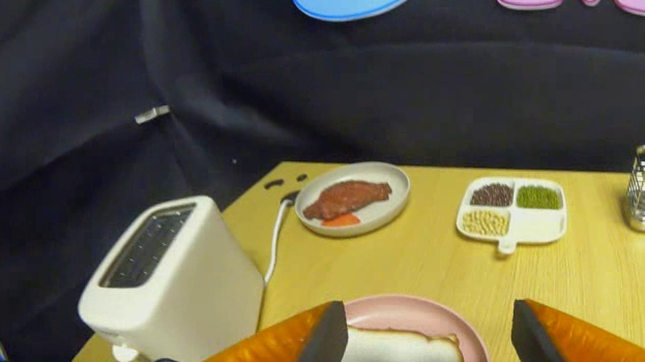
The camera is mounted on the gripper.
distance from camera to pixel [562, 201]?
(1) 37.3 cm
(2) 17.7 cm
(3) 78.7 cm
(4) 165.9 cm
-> (1) 37.3 cm
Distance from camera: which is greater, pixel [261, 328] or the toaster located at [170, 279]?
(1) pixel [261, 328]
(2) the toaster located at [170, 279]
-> (1) pixel [261, 328]
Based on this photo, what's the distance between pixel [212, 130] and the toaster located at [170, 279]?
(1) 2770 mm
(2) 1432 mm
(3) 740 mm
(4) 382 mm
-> (3) 740 mm
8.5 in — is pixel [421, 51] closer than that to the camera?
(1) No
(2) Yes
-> (1) No
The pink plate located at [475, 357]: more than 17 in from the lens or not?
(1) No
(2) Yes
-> (1) No
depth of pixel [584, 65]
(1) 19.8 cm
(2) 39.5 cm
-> (2) 39.5 cm
